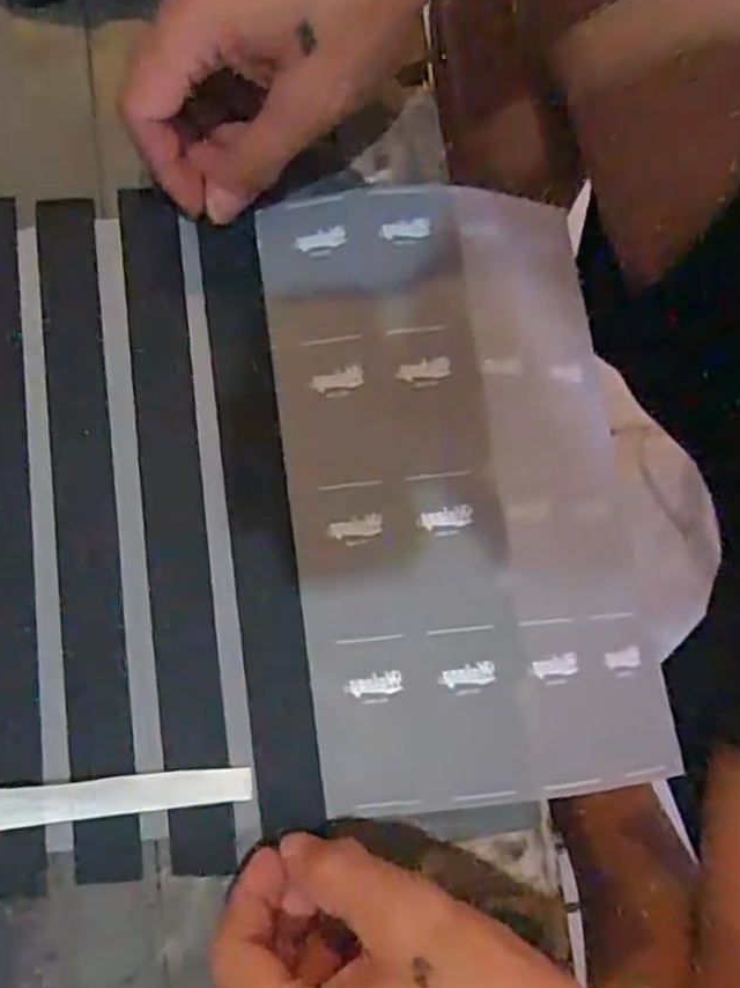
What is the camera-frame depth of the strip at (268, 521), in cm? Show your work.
Edge pixels: (222, 228), (293, 827)
Actual span across the line of sight ≈ 24.6 cm
Span in the image = √((293 − 222)² + (827 − 228)²) = 603 px
Focal length ≈ 810 px
Distance = focal length × actual span / span in the image = 810 × 24.6 / 603 = 33.0 cm
